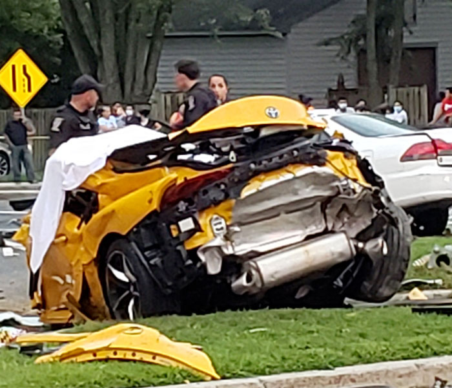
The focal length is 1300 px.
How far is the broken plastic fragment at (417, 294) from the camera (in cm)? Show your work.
Opposite edges: (407, 297), (427, 297)
Physical size ~ 14.8 cm
Size in pixels = 427 - 407 = 20 px
Distance = focal length * physical size / size in pixels = 1300 * 14.8 / 20 = 962.0 cm
